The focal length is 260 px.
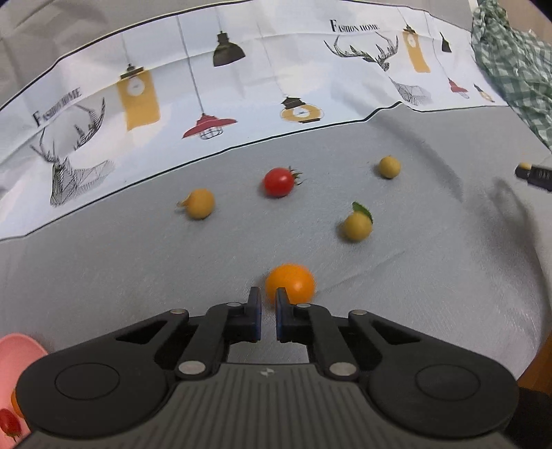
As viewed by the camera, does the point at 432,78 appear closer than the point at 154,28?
No

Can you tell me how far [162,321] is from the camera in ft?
0.28

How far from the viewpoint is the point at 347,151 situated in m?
0.31

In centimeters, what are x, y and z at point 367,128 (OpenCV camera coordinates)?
(14.2, -15.0, 33.5)

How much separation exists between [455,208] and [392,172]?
0.306 feet

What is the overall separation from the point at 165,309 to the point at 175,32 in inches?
16.54

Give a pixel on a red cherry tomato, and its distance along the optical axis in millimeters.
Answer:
[278,181], 259 millimeters

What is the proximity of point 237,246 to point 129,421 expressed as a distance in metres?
0.21

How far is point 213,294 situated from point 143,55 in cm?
39.0

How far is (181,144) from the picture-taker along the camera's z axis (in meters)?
0.33

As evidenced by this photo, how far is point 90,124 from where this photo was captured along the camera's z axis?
32.8 centimetres

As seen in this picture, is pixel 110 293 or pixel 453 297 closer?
pixel 453 297

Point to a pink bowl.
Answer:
(17,349)

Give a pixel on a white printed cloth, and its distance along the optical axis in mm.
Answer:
(241, 86), 384 mm

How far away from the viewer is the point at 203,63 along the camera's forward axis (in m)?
0.36

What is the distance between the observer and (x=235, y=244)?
0.24 meters

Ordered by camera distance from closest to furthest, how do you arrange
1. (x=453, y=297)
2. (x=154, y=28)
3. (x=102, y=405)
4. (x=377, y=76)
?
(x=102, y=405), (x=453, y=297), (x=154, y=28), (x=377, y=76)

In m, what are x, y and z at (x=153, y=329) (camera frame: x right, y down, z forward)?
(-0.042, 0.035, 0.081)

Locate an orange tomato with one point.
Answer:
[291, 283]

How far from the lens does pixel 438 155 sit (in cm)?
28.8

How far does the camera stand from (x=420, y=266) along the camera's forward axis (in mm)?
217
